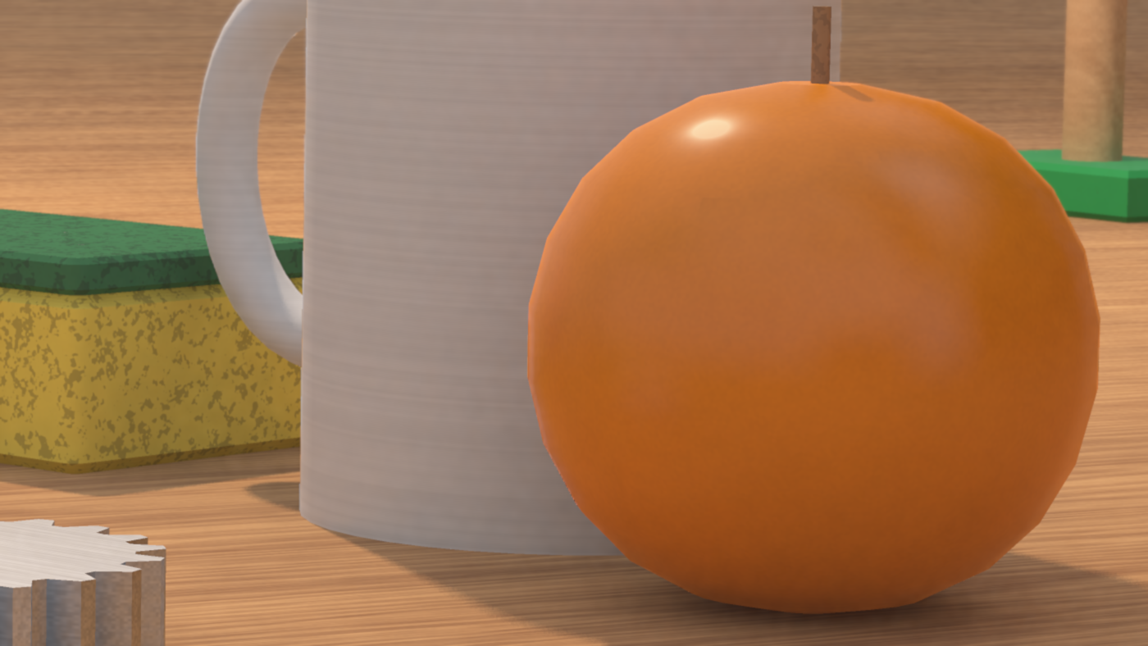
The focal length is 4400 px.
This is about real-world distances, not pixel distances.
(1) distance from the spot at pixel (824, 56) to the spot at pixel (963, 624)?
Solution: 3.0 in
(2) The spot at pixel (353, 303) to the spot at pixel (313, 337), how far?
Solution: 0.6 in
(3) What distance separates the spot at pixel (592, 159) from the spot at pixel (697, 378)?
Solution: 3.1 in
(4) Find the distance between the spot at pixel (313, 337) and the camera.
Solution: 25.7 in
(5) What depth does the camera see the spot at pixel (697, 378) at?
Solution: 21.8 in
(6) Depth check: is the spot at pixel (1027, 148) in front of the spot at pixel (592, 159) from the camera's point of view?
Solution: No
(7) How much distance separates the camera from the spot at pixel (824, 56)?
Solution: 22.9 in
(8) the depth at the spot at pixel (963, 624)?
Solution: 22.8 in
